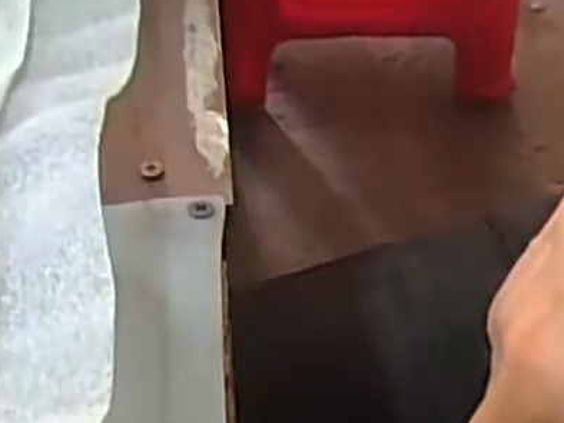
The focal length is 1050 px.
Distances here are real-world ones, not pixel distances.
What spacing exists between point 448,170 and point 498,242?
0.868m

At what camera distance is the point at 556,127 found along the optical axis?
1.306 m

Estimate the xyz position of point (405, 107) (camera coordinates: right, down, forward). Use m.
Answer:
(0.159, -0.133, 1.360)

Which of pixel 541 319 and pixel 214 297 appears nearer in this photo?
pixel 541 319

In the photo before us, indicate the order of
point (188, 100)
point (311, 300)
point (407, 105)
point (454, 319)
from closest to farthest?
point (188, 100)
point (454, 319)
point (311, 300)
point (407, 105)

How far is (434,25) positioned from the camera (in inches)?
49.78

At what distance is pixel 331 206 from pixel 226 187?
0.939 metres

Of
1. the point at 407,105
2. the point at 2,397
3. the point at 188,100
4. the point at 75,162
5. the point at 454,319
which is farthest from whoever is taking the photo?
the point at 407,105

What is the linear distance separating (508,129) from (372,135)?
0.167 metres

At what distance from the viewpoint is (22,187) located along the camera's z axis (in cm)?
27.3

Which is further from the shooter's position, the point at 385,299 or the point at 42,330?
the point at 385,299

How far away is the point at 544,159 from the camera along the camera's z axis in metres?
1.265

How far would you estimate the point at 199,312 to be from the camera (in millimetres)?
268

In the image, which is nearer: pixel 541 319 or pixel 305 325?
pixel 541 319

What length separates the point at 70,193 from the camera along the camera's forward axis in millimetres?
261

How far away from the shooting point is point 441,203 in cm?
125.0

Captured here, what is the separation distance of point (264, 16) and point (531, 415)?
0.976 metres

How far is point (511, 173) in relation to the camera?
49.60 inches

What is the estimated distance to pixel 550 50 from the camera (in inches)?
55.96

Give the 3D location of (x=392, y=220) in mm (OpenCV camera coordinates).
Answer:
(130, 11, 1248)

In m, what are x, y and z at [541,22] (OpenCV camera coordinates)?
(0.357, -0.261, 1.466)
